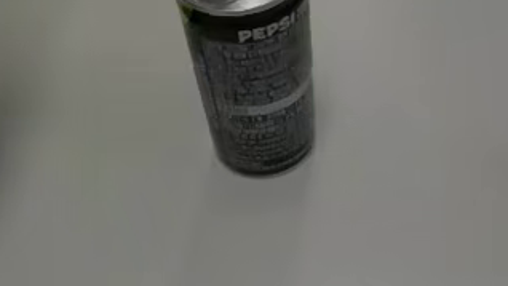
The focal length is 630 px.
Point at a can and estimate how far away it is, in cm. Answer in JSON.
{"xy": [245, 11], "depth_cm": 22.8}
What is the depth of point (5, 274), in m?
0.289
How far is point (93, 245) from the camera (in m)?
0.294
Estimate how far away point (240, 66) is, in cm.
24.7
